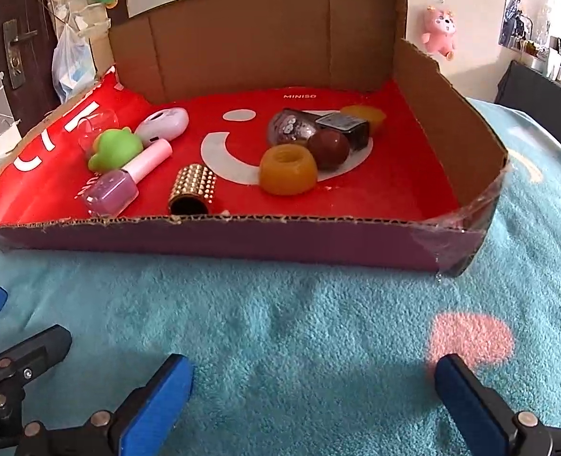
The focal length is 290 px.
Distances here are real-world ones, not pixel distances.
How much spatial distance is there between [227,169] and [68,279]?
131 mm

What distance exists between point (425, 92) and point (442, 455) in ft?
0.673

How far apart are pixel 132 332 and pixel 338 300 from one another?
99 millimetres

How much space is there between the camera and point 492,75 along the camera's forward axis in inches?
40.57

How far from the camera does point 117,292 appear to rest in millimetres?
138

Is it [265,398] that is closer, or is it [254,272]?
[265,398]

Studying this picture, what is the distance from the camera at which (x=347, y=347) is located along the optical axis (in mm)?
107

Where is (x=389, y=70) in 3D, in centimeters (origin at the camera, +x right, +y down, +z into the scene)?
(11.5, -18.3, 27.8)

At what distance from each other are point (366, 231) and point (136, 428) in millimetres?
99

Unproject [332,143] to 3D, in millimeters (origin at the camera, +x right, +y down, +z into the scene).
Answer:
(31, -54, 176)

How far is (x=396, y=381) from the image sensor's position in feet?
0.308

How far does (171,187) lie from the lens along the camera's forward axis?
7.59 inches

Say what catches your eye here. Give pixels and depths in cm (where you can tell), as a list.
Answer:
- pink soft toy (440, 32)
- bench (360, 419): 8.5 cm

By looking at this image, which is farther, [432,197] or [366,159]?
[366,159]

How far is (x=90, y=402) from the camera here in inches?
3.72

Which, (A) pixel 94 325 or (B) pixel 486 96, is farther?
(B) pixel 486 96

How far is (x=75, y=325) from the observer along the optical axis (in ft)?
0.409

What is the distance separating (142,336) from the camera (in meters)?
0.118
